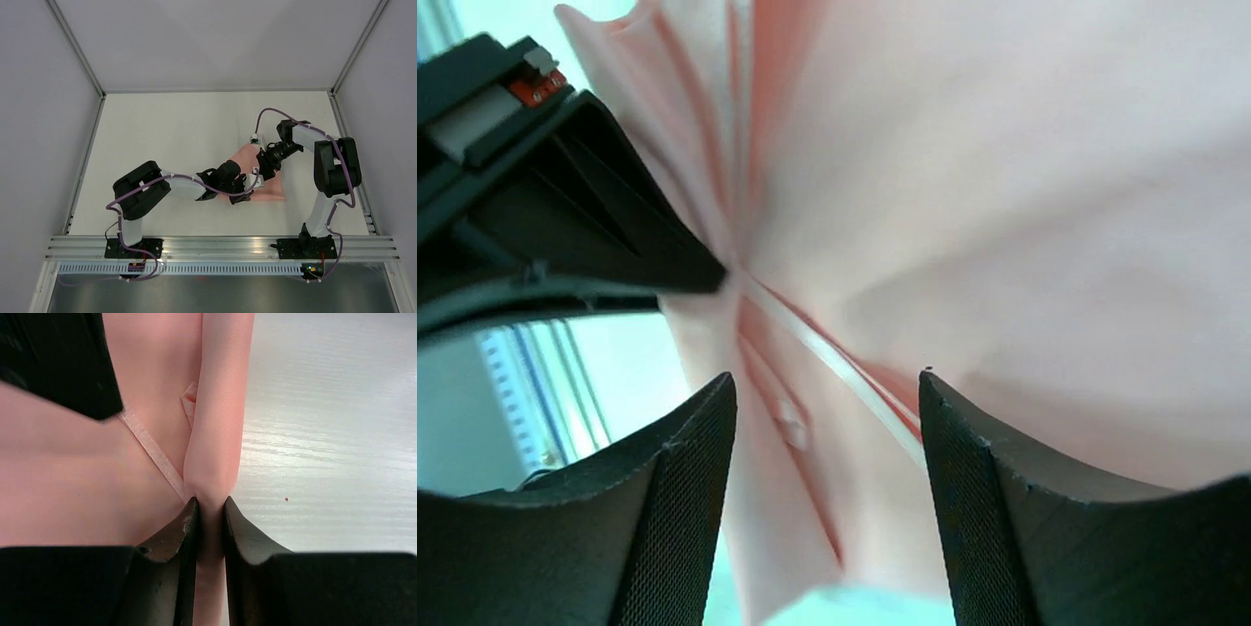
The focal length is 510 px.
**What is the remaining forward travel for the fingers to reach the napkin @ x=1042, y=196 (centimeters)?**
Estimated 3.3 cm.

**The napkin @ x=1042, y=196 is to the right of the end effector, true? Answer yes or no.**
yes

